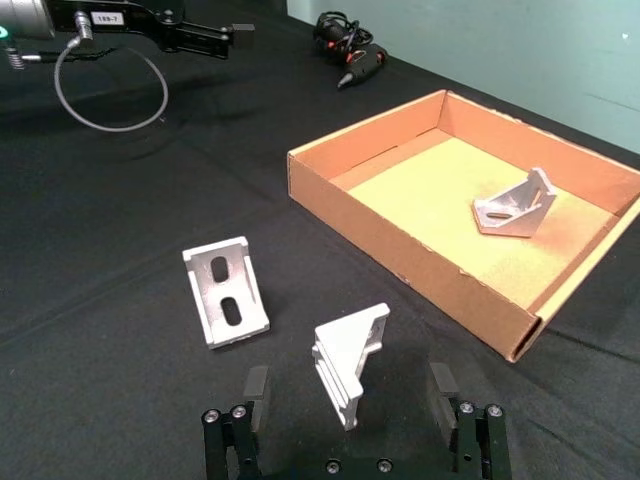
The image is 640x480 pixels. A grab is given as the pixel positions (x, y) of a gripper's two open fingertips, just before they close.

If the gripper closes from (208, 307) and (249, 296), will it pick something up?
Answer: No

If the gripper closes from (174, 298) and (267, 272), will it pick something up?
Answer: Yes

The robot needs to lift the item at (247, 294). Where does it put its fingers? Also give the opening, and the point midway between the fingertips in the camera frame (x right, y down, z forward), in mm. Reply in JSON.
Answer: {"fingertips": [[176, 311], [273, 282]], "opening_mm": 57, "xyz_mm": [-54, 32, 229]}

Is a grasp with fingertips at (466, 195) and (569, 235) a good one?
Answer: Yes

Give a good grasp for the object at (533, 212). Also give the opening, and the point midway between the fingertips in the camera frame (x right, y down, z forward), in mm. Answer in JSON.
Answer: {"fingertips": [[508, 181], [519, 246]], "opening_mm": 80, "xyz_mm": [146, -23, 295]}

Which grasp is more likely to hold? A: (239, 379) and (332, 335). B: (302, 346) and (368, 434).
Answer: B

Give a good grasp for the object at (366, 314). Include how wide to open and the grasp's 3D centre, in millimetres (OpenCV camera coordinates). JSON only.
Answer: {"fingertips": [[292, 351], [380, 380]], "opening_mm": 47, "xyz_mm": [9, 65, 203]}

